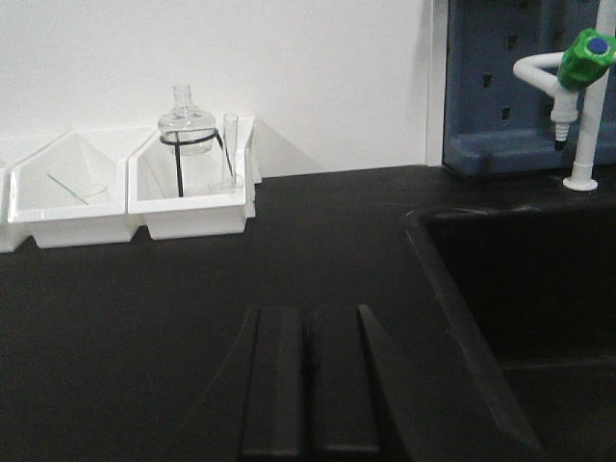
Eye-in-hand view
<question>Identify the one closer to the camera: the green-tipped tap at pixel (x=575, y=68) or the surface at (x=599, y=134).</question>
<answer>the green-tipped tap at pixel (x=575, y=68)</answer>
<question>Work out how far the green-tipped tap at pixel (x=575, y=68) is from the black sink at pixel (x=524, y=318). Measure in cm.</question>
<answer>roughly 40.7 centimetres</answer>
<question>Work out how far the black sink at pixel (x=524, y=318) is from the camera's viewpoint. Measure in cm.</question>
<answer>roughly 72.1 centimetres</answer>
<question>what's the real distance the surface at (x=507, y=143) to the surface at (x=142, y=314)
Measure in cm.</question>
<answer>roughly 59.4 centimetres</answer>
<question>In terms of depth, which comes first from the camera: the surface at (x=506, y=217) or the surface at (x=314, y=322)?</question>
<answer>the surface at (x=314, y=322)</answer>
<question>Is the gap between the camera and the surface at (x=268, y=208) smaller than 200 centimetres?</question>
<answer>yep</answer>
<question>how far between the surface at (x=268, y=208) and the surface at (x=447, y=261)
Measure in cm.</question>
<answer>roughly 27.5 centimetres</answer>
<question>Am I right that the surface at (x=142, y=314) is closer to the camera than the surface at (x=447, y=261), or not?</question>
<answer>yep</answer>
